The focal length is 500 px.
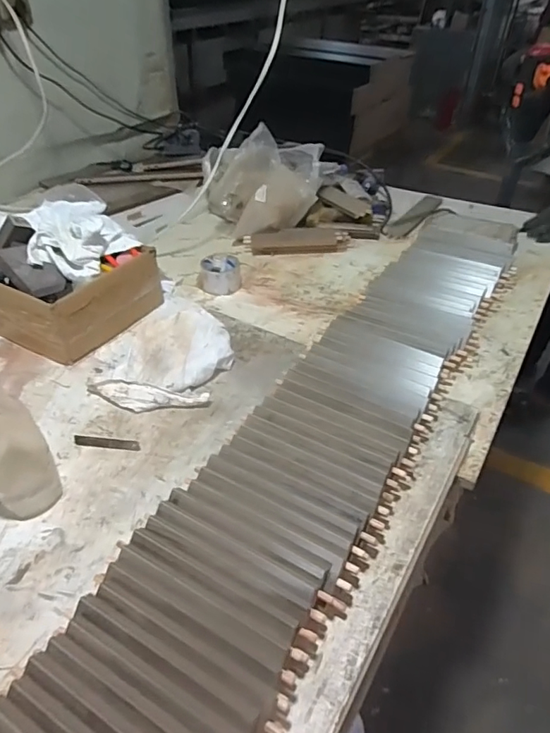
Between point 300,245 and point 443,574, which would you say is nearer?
point 300,245

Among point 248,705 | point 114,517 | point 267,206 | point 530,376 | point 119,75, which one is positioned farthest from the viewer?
point 530,376

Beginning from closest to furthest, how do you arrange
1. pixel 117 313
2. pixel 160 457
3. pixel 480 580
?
pixel 160 457 < pixel 117 313 < pixel 480 580

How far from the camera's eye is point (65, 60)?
142.9 centimetres

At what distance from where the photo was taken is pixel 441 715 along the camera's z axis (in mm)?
1248

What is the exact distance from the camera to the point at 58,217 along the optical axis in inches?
36.84

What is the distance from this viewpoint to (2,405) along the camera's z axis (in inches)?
22.32

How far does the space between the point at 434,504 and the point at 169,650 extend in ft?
1.191

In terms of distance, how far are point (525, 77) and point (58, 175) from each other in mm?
1405

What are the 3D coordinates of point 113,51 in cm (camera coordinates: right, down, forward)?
(-49.5, -96.4, 152.1)

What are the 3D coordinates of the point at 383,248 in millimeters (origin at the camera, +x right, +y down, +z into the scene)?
(272, -295, 1245)

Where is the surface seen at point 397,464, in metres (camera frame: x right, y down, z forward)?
(0.161, 0.129, 0.654)

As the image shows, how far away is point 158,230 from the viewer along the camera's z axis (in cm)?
132.2

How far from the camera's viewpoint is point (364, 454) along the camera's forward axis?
25.42 inches

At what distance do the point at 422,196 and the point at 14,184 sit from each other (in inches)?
45.87

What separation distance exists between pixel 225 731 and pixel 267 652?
7.0 cm

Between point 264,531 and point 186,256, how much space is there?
0.838 metres

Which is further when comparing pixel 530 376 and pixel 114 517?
pixel 530 376

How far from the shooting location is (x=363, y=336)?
85.9cm

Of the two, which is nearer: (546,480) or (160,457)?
(160,457)

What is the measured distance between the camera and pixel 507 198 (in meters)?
1.672

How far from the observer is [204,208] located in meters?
1.411

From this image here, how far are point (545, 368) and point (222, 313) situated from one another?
1608 mm
